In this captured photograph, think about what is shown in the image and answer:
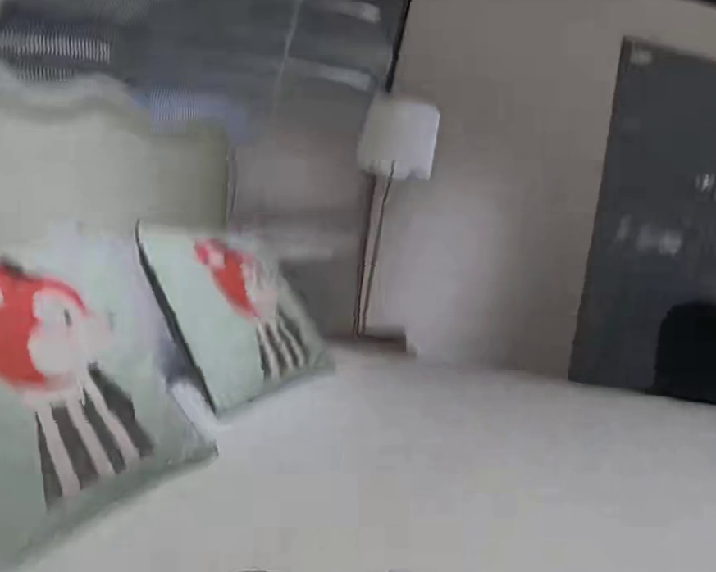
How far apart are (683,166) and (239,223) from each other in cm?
244.1

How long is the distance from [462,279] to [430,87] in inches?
49.21

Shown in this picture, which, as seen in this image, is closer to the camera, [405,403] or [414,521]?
[414,521]

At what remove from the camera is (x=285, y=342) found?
3.407 feet

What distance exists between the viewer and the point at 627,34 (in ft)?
7.698

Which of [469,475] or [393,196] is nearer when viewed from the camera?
[469,475]

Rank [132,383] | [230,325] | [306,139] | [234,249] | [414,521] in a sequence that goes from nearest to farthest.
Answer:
1. [414,521]
2. [132,383]
3. [230,325]
4. [234,249]
5. [306,139]

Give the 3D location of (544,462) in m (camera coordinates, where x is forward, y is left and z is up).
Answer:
(0.698, -0.304, -0.298)

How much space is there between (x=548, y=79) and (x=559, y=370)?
1837 millimetres

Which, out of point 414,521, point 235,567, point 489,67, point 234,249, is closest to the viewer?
point 235,567

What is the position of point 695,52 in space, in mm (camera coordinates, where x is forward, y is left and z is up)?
(2186, -1925, 1612)

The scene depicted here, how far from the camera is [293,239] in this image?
85.58 inches

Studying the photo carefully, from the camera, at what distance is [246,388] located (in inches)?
35.47

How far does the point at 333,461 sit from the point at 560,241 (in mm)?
2316

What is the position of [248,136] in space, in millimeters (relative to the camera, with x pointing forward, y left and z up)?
(1729, 433, 560)

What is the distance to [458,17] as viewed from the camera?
2.742m

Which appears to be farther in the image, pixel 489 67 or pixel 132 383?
pixel 489 67

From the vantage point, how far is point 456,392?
1.048 m

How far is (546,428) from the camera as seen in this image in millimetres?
851

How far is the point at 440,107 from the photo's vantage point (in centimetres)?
280.8

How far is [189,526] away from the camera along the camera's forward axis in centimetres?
51.3

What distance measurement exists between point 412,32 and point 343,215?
1364mm

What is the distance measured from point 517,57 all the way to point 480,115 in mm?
452
